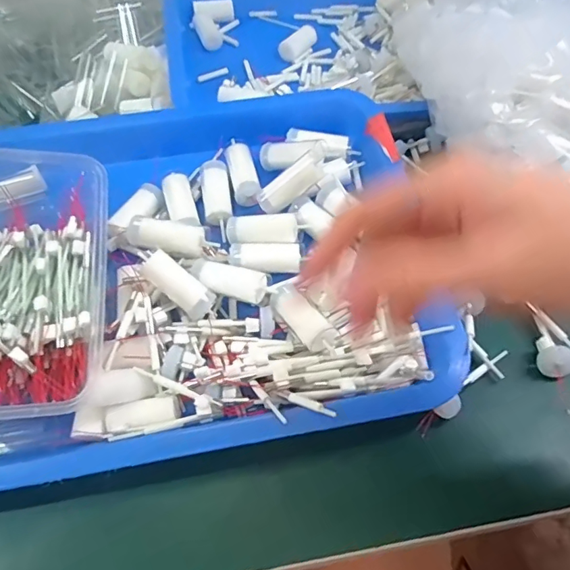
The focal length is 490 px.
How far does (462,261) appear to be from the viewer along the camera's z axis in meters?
0.173

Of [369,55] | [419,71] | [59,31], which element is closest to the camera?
[419,71]

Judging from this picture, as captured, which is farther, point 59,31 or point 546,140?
point 59,31

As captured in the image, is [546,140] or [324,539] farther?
[546,140]

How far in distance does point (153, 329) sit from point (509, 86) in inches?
11.35

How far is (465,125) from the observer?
1.200 ft

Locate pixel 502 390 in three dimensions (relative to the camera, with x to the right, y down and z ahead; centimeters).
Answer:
(13.3, 6.4, 30.1)

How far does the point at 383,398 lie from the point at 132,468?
0.475 ft

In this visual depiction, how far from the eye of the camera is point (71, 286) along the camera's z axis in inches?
11.73

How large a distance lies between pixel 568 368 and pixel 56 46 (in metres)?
0.549

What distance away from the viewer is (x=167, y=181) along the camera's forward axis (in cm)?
35.9

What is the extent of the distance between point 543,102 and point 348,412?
0.244 metres

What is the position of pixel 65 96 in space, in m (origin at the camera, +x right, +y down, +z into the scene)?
(-0.199, -0.171, 0.448)

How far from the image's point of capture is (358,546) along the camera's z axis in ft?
0.937

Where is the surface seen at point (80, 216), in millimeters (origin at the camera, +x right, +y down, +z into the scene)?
(-131, -44, 318)

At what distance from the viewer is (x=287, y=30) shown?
1.676 feet

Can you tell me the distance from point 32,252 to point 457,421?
28.5 cm

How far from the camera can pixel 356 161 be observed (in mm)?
392

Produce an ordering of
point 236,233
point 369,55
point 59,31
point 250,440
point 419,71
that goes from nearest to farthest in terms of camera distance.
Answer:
point 250,440, point 236,233, point 419,71, point 369,55, point 59,31

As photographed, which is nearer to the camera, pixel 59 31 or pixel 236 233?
pixel 236 233

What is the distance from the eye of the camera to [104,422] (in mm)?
286

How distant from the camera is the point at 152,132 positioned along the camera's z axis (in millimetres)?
386

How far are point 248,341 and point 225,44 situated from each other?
32.8cm
